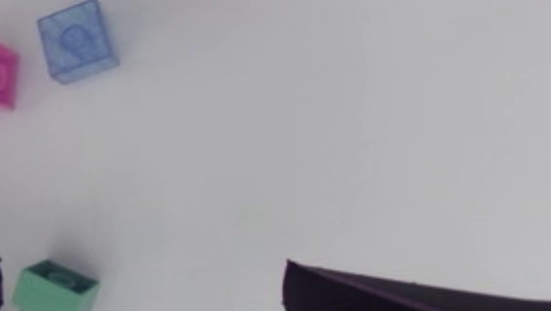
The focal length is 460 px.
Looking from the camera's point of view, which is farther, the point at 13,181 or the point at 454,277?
the point at 454,277

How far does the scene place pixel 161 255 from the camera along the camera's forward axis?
216mm

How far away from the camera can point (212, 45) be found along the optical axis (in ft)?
0.739

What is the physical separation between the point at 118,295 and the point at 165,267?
2.8 centimetres

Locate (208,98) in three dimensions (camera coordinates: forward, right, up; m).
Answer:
(0.223, -0.032, 0.028)

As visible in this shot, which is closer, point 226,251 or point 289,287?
point 289,287

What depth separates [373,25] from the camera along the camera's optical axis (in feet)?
0.772

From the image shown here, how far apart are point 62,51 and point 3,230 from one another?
10.0 centimetres

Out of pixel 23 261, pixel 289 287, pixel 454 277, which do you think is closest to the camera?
pixel 289 287

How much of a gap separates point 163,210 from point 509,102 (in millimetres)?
200

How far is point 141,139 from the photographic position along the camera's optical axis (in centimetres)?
21.9

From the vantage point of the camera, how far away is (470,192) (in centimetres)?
23.6

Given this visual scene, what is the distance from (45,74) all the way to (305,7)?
0.459 feet

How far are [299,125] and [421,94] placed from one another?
69 mm

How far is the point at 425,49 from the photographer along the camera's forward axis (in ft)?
0.780

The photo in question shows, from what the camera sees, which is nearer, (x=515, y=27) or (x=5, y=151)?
(x=5, y=151)

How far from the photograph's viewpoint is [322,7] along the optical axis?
233 millimetres

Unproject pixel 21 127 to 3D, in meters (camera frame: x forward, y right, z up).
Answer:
(0.212, -0.129, 0.015)

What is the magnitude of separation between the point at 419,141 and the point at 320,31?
76 millimetres

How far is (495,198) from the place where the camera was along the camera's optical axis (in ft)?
0.781

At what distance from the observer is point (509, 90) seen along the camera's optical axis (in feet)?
0.797

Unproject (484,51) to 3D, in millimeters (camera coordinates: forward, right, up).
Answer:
(242, 123, 57)

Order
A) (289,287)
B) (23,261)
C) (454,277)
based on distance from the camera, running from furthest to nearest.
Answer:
(454,277) > (23,261) > (289,287)
